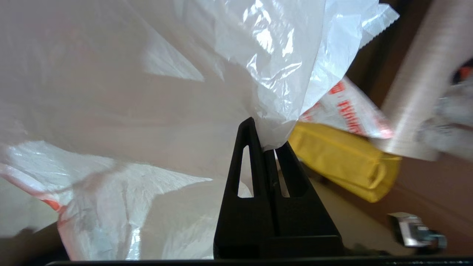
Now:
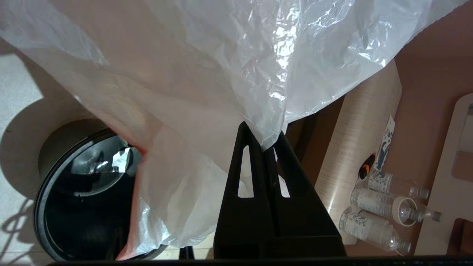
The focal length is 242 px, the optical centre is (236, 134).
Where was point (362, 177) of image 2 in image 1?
[455, 82]
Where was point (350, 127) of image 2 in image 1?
[449, 16]
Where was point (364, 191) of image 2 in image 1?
[456, 98]
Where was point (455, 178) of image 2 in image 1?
out of view
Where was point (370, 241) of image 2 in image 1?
[453, 153]
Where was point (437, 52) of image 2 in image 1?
out of view
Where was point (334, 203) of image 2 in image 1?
[412, 111]
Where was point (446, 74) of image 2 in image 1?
out of view
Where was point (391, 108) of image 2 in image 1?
out of view
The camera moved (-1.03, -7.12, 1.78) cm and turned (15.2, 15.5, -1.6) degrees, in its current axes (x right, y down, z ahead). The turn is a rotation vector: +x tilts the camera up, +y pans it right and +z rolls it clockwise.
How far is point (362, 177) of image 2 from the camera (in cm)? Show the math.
Match in image 1: (455, 82)
Lens distortion: small
With the camera's turn undone = (455, 82) rotated by (-15.2, -15.5, 1.6) degrees = (355, 155)
Shift in y = 155 − 177 = -22 px
Pixels from centre = 155 − 134 = 21 px
Depth = (focal length × move down − pixels from centre × move ahead) / shift = (242 × (-7.12) − 21 × 1.78) / (-22) = (-1723.04 − 37.38) / (-22) = -1760.42 / (-22) = 80.0 cm
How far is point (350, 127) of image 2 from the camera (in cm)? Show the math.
Match in image 1: (449, 16)
Lens distortion: small
With the camera's turn undone = (449, 16) rotated by (-15.2, -15.5, 1.6) degrees = (344, 104)
Shift in y = 104 − 127 = -23 px
Pixels from centre = 104 − 134 = -30 px
Depth = (focal length × move down − pixels from centre × move ahead) / shift = (242 × (-7.12) − (-30) × 1.78) / (-23) = (-1723.04 − (-53.4)) / (-23) = -1669.64 / (-23) = 72.6 cm
